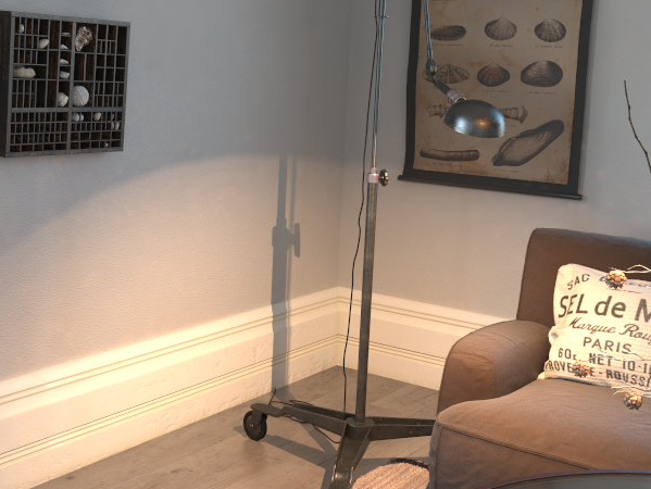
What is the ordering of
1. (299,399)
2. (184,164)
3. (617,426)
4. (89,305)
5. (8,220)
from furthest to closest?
(299,399) → (184,164) → (89,305) → (8,220) → (617,426)

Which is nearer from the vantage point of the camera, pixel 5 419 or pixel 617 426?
pixel 617 426

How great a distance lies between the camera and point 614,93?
363 cm

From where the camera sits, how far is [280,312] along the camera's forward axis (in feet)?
13.2

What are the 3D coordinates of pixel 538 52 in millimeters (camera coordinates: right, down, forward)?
(820, -740, 3729)

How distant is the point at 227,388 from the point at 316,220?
87 cm

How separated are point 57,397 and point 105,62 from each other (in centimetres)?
107

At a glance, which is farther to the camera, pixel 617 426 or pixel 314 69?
pixel 314 69

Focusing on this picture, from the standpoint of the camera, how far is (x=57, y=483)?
3031 millimetres

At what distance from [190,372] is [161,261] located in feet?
1.47

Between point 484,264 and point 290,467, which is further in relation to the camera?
point 484,264

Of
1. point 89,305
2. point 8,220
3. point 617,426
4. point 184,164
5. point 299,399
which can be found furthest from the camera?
point 299,399

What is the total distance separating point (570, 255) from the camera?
3173 millimetres

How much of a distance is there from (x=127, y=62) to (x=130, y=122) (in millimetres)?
231

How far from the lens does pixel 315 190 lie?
4165 mm

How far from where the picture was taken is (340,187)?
4.33 metres

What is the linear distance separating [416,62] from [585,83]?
716mm

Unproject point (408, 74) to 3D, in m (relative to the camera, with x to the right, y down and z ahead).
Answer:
(0.35, -0.72, 4.05)

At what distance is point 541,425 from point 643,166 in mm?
1409

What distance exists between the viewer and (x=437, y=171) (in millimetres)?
4036

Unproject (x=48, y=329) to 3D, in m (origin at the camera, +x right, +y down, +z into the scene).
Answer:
(-0.87, 0.27, 3.01)

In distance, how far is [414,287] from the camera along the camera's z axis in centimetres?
420

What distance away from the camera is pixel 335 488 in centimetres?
280
